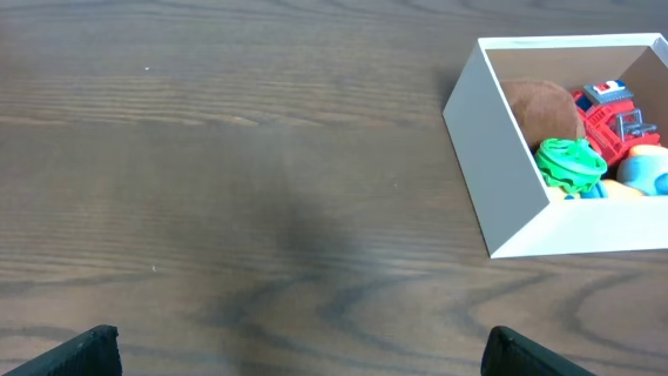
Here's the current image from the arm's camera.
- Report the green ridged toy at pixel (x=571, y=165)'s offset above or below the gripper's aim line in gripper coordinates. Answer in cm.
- 2.8cm down
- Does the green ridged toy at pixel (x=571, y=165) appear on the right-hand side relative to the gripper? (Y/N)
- Y
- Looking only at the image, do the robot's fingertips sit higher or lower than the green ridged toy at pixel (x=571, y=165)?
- lower
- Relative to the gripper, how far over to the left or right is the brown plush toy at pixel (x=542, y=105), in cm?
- 22.1cm right
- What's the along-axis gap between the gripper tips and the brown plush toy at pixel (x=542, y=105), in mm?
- 277mm
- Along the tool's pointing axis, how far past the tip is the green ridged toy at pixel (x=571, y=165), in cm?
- 21.9cm
